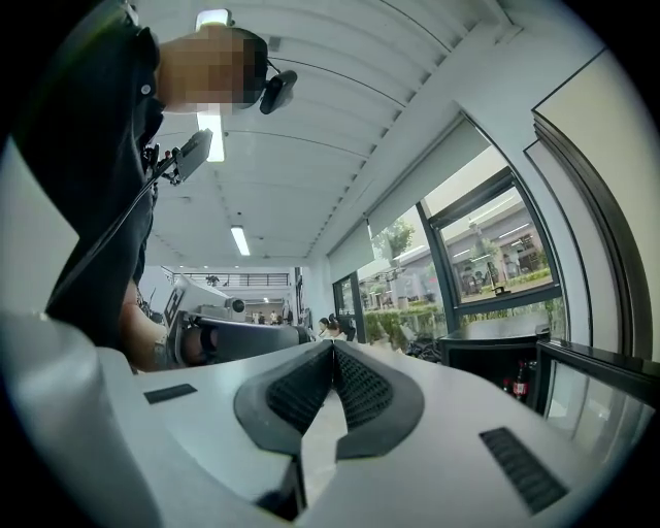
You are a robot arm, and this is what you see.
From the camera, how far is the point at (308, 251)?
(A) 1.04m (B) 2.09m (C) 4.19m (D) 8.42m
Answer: (C)
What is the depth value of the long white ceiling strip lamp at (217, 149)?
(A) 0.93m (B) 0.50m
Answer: (A)
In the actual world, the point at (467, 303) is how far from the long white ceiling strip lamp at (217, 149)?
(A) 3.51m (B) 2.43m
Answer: (B)
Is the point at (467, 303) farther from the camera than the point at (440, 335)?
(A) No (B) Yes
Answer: (A)
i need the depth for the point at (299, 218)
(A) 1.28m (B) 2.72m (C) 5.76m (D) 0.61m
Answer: (B)
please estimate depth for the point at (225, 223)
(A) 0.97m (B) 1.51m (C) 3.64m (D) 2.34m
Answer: (D)
